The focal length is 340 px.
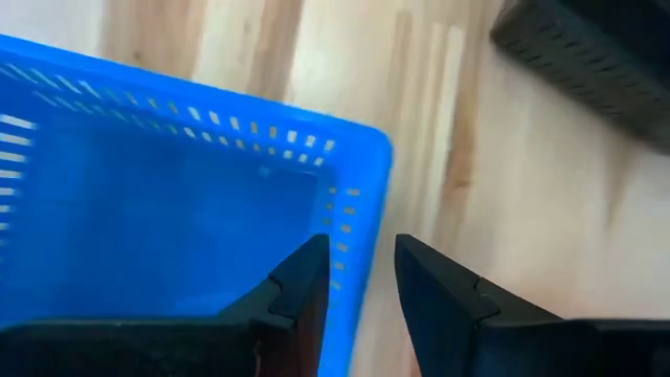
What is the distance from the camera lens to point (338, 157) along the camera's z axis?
0.467 feet

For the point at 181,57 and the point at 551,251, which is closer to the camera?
the point at 181,57

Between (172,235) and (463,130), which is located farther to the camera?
(463,130)

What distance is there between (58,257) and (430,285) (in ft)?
0.55

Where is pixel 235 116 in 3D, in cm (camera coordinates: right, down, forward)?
(-3.7, -2.7, 12.3)

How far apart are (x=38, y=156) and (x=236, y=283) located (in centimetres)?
10.6

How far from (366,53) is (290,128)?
7.9cm

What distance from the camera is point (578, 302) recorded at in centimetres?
19.4

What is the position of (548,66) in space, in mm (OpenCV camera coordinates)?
(111, -66, 177)

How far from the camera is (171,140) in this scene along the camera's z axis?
0.524 feet

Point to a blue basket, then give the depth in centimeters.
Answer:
[179,209], 16.0 centimeters

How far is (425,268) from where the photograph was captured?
0.08 m

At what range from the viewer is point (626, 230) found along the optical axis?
19.9cm

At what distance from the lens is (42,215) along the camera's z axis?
5.95 inches

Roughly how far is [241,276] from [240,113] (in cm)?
8.4

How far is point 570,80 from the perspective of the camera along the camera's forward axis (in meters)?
0.18

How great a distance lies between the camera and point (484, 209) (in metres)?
0.19
